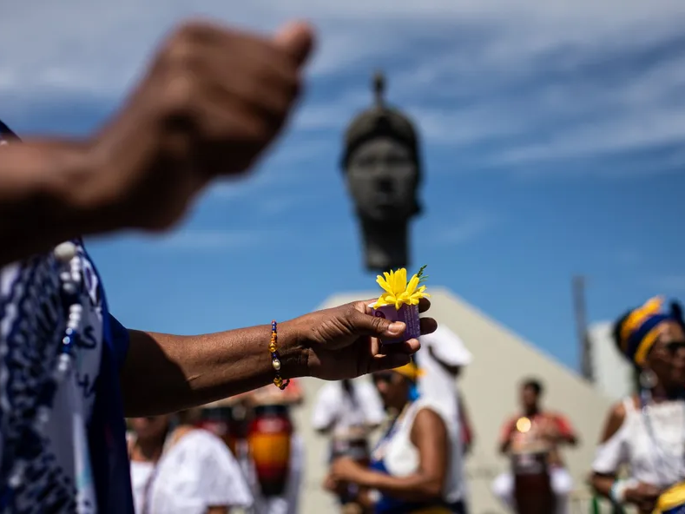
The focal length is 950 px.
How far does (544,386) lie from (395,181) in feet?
32.5

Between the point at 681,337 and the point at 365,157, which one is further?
the point at 365,157

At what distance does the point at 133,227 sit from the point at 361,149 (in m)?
11.5

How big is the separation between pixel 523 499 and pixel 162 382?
17.4 feet

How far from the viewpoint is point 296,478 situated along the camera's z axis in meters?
9.54

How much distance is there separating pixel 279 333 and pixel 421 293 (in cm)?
35

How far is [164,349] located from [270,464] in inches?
280

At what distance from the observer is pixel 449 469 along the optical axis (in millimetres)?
5322

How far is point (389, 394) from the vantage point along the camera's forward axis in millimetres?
5473

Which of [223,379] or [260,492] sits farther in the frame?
[260,492]

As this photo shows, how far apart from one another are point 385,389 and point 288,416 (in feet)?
13.0

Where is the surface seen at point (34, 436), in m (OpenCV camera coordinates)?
(-0.46, 0.27, 1.43)

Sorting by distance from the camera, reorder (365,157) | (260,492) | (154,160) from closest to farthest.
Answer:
1. (154,160)
2. (260,492)
3. (365,157)

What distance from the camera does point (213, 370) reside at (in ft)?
7.19

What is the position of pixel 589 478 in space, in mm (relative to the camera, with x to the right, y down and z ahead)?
(1616, 1448, 6180)

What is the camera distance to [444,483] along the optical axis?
17.1ft

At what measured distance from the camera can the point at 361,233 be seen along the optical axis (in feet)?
41.6

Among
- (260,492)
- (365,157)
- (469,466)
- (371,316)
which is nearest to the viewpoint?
(371,316)

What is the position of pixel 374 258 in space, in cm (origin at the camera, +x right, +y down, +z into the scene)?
(43, 2, 1269)

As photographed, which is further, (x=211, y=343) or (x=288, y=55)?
(x=211, y=343)

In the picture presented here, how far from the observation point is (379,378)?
5.57 meters

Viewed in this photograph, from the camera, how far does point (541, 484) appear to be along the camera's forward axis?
6.89 metres

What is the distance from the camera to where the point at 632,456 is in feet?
18.3
